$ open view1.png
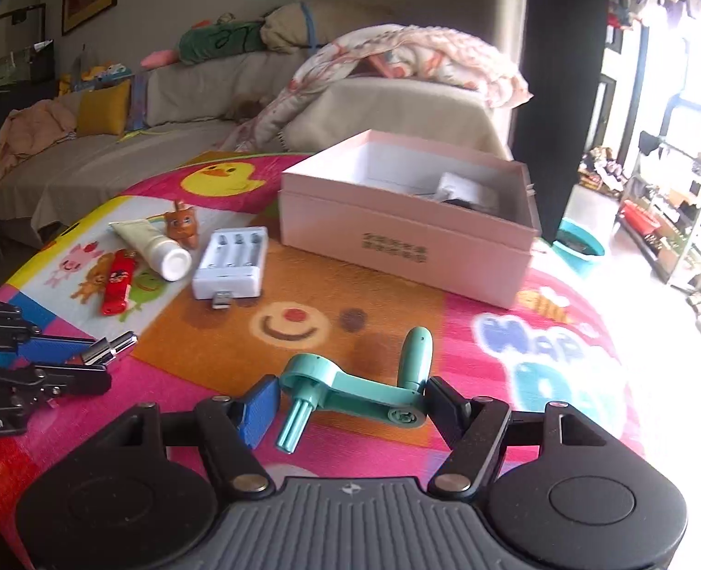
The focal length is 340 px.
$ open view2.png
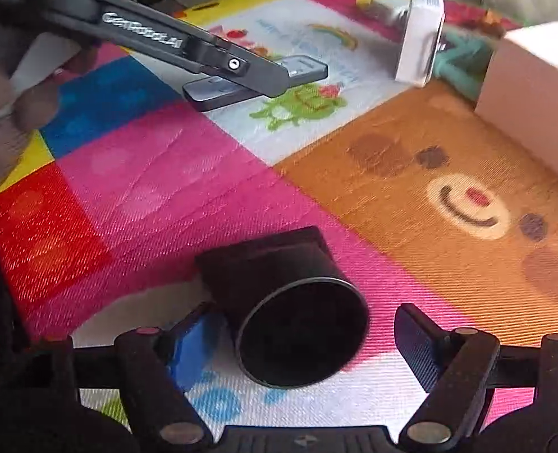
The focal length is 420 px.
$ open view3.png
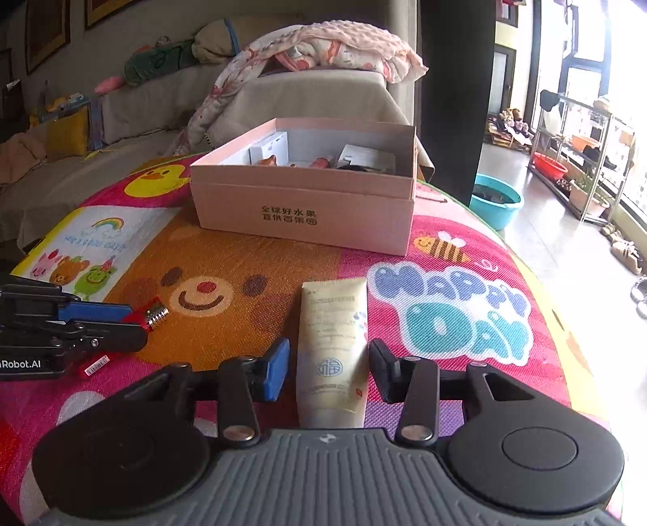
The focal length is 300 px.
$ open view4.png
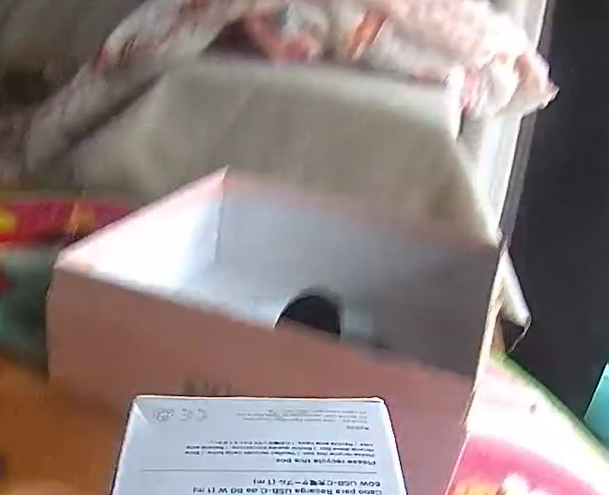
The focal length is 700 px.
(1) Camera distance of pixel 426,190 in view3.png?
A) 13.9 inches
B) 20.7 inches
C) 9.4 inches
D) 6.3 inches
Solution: A)
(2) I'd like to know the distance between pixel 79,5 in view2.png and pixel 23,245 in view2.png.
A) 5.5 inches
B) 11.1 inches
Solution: A)
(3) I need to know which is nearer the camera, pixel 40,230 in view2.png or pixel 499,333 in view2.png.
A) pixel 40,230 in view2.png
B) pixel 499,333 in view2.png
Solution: B)
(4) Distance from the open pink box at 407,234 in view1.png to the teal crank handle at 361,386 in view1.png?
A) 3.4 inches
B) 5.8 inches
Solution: B)
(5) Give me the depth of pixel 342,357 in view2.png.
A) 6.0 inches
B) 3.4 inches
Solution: A)
